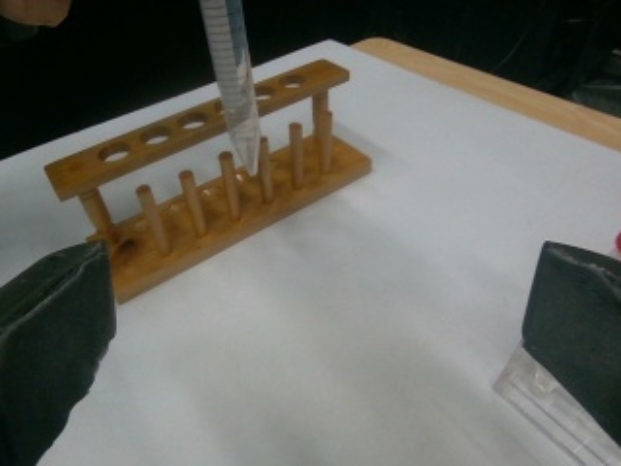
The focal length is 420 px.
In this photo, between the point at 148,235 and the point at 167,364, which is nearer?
the point at 167,364

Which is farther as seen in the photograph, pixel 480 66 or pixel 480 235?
pixel 480 66

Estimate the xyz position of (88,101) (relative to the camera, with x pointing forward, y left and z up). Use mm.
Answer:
(1033, 570, 337)

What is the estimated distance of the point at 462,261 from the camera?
1.022 feet

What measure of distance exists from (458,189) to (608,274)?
30.7 cm

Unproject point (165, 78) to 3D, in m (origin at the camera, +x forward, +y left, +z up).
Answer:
(1.110, 0.392, 0.418)

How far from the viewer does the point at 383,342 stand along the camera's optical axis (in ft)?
0.870

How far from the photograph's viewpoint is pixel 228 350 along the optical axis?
26.1 cm

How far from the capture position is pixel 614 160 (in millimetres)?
389

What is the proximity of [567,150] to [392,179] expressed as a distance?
0.538 feet

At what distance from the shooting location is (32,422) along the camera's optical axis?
0.200 ft

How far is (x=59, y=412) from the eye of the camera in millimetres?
68

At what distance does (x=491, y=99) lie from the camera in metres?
0.514

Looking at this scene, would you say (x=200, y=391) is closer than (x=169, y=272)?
Yes

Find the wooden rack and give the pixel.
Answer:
(198, 191)

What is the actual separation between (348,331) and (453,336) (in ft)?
0.209

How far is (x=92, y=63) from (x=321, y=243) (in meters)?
0.950

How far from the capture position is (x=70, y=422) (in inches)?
8.96
